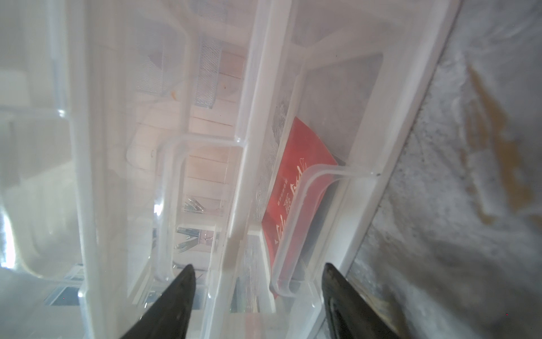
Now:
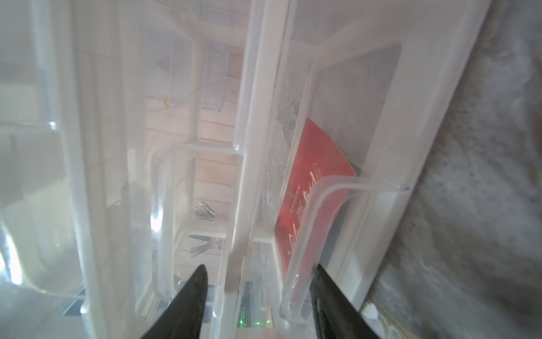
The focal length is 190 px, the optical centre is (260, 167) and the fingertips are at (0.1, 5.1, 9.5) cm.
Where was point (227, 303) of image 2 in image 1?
[223, 283]
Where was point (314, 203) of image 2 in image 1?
[302, 189]
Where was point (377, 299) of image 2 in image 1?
[349, 273]
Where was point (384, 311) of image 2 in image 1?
[354, 283]
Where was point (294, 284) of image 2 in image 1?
[281, 267]
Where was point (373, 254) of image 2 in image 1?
[354, 236]
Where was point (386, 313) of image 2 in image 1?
[356, 284]
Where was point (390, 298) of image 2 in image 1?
[360, 271]
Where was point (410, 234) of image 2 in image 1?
[377, 214]
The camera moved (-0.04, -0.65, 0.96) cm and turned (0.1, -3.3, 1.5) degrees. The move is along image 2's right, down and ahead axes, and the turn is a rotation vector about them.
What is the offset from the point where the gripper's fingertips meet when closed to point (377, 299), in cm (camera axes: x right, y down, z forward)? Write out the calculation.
Same point in image 1: (349, 273)
Lens distortion: small
Corrected for the turn = (349, 273) rotated by (-0.1, 3.3, -1.5) degrees = (366, 274)
Disparity in y = 274 - 299 = -25 px
Pixels from centre = 274 - 167 = 107 px
Depth = (focal length × move down - pixels from centre × move ahead) / disparity = (190 × (-0.65) - 107 × 0.96) / (-25) = (-123.5 - 102.72) / (-25) = -226.22 / (-25) = 9.0 cm
Right of the camera ≈ 5.6 cm
Down from the camera ≈ 5.8 cm
From the fingertips = (right, down, depth) - fingertips = (5.6, 5.8, 9.0) - (0.1, 5.1, 9.5) = (5.5, 0.7, -0.5) cm
Between the fingers? no
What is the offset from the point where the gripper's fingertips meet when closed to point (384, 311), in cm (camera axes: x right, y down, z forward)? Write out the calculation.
Same point in image 1: (354, 283)
Lens distortion: small
Corrected for the turn = (354, 283) rotated by (-0.1, 3.3, -1.5) degrees = (371, 284)
Disparity in y = 284 - 311 = -27 px
Pixels from centre = 284 - 167 = 117 px
Depth = (focal length × move down - pixels from centre × move ahead) / disparity = (190 × (-0.65) - 117 × 0.96) / (-27) = (-123.5 - 112.32) / (-27) = -235.82 / (-27) = 8.7 cm
Right of the camera ≈ 5.7 cm
Down from the camera ≈ 6.2 cm
From the fingertips = (right, down, depth) - fingertips = (5.7, 6.2, 8.7) - (0.1, 5.1, 9.5) = (5.6, 1.1, -0.8) cm
Between the fingers? no
